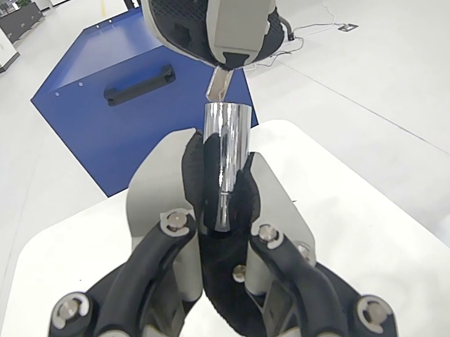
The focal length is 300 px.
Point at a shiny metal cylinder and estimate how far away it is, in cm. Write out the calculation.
Position in the image: (229, 121)
Edge pixels: (221, 231), (228, 102)
Span in the image = √((228 - 221)² + (231 - 102)²) = 129 px
Actual span ≈ 5.0 cm
Distance = focal length × actual span / span in the image = 300 × 5.0 / 129 = 11.6 cm
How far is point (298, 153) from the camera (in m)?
0.532
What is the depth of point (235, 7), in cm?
10.2
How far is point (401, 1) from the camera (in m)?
2.516
